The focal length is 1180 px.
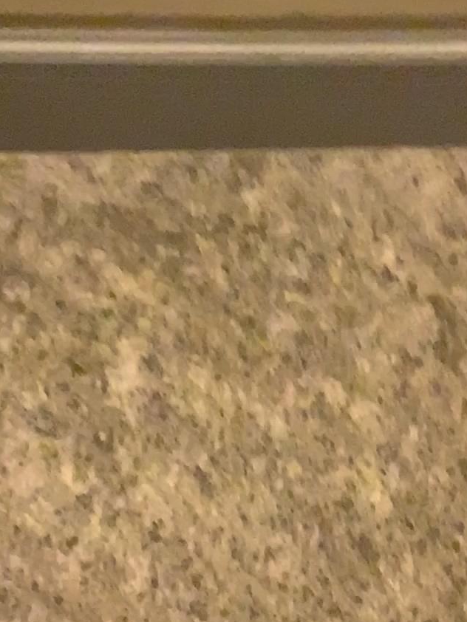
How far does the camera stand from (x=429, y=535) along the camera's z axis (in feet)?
6.80

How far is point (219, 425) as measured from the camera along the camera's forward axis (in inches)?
89.5

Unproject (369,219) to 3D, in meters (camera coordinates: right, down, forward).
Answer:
(0.34, -0.23, 2.92)

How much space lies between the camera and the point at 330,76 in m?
3.04

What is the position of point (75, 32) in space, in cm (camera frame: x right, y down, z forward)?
(-39, -68, 289)

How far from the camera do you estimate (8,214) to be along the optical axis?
2.83 meters

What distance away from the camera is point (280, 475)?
2170 millimetres

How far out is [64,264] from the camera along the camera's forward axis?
8.80 feet

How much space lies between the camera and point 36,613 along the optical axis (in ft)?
6.16

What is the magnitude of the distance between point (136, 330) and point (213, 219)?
477 mm

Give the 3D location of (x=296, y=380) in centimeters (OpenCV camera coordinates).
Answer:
(13, 14, 240)

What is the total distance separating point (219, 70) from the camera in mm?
2993

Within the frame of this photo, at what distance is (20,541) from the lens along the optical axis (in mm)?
1998
